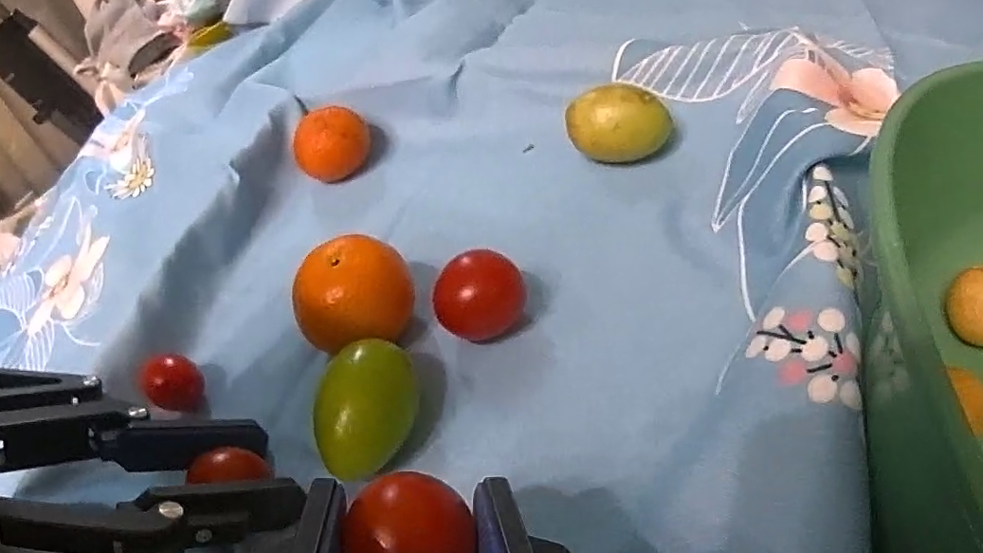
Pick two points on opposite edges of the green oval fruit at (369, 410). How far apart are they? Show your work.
Real size ≈ 3.2 cm
Endpoints: (314, 410), (417, 410)
Size in the image = 417 - 314 = 103 px
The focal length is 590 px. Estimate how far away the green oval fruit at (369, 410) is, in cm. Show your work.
Distance = focal length * real size / size in the image = 590 * 3.2 / 103 = 18.3 cm
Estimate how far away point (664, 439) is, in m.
0.157
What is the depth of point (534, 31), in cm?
32.3
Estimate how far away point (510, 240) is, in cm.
23.6
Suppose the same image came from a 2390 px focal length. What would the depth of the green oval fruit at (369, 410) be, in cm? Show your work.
Distance = focal length * real size / size in the image = 2390 * 3.2 / 103 = 74.3 cm
